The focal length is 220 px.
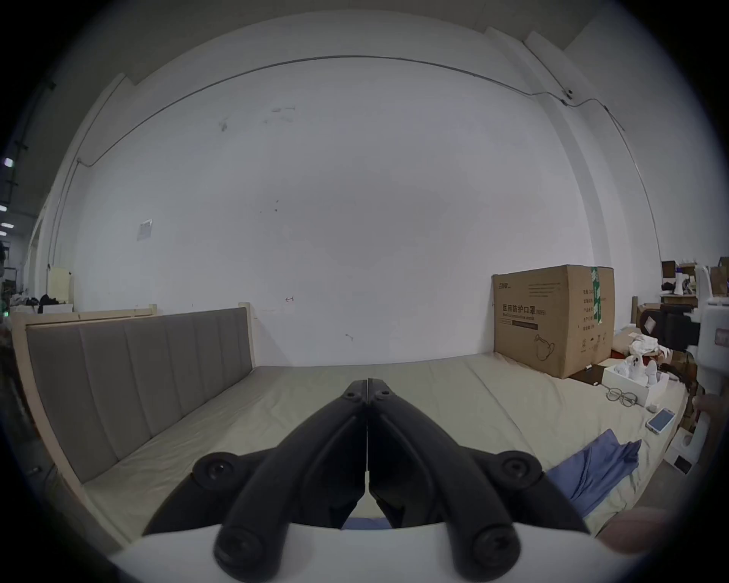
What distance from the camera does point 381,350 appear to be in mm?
1204

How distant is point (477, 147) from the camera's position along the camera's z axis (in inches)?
48.82

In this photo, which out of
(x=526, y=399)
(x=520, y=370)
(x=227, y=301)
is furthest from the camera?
(x=227, y=301)

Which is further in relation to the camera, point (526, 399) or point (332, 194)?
point (332, 194)

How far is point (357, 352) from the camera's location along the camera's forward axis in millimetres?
1199

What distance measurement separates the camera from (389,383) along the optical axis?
890mm

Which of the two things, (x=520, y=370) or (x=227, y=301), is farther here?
(x=227, y=301)

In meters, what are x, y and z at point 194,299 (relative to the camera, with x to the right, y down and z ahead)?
(-1.145, 0.048, 1.161)

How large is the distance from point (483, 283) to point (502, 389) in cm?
74.2

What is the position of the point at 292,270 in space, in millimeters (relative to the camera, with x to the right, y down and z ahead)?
(-413, -125, 1192)

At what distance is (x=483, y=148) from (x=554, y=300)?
1.24 meters

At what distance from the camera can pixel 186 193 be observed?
3.820 ft

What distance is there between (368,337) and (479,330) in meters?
0.71

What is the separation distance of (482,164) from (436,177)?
1.427 feet

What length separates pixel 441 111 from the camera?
1.24m

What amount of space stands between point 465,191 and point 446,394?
122.8 centimetres

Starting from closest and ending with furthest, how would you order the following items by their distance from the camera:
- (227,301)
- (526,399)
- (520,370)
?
(526,399) < (520,370) < (227,301)

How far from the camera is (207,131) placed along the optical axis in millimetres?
1172

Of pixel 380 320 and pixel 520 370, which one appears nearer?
pixel 520 370

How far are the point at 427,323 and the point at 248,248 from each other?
1.17m

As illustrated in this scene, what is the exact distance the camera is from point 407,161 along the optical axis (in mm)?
1224

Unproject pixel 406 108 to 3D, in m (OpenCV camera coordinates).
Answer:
(0.319, -1.403, 1.231)

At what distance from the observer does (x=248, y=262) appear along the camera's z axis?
3.878ft
